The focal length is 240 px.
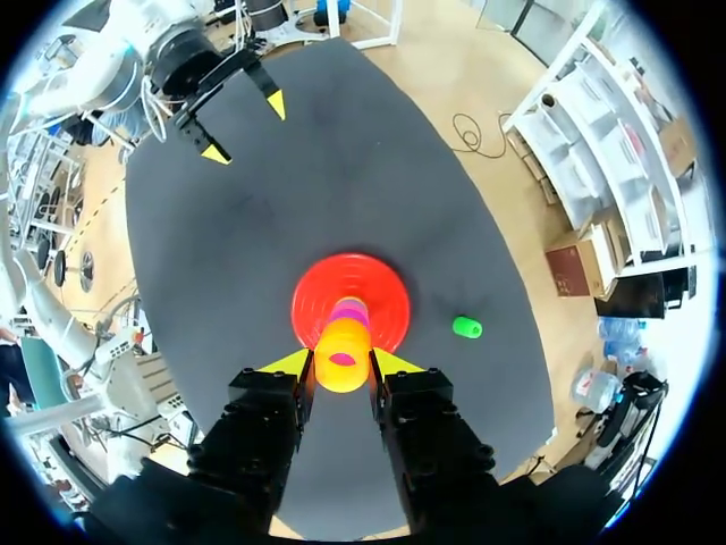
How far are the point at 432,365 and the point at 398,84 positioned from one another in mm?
1551

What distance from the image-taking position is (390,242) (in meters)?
0.36

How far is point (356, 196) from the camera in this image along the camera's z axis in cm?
36.3

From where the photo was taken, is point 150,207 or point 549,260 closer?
point 150,207

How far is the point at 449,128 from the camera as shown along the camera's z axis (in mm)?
1141

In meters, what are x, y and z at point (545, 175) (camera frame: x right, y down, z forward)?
(1.247, -0.575, 1.074)

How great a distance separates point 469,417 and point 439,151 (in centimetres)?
47.5

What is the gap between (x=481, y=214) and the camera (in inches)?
13.95

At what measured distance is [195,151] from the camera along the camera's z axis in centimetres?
38.4

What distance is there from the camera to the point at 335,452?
32.8 cm

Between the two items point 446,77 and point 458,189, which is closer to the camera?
point 458,189

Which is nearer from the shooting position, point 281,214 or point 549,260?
point 281,214

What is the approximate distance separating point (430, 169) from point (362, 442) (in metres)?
0.48

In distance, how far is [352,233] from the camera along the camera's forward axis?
359 mm

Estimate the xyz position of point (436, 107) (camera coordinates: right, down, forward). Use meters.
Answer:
(0.522, -0.958, 1.157)

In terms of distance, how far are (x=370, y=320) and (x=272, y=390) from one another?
10.16 inches

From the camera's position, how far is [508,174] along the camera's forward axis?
3.646ft

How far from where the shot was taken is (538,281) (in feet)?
3.45

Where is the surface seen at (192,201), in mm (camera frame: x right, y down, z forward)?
(-300, -121, 374)

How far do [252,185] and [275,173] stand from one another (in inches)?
1.76

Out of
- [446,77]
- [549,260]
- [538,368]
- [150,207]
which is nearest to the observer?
[538,368]

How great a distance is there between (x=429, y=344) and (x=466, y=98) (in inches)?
63.80

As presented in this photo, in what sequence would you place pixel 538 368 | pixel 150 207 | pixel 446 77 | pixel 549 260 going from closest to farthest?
pixel 538 368
pixel 150 207
pixel 549 260
pixel 446 77
